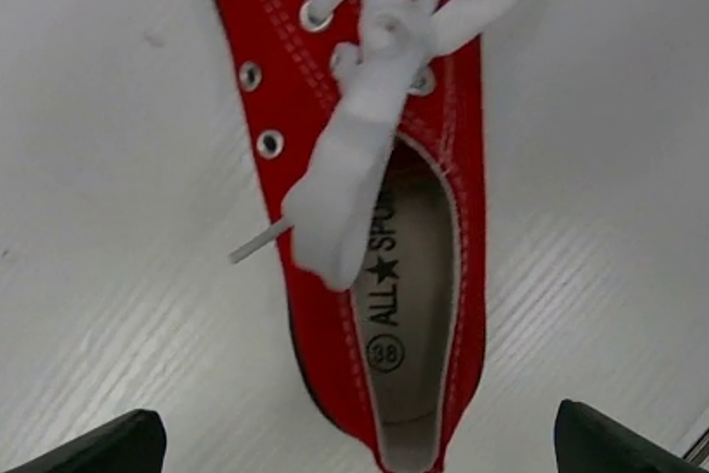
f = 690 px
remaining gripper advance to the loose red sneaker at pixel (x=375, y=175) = 2.1 cm
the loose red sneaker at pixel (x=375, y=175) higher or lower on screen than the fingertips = higher
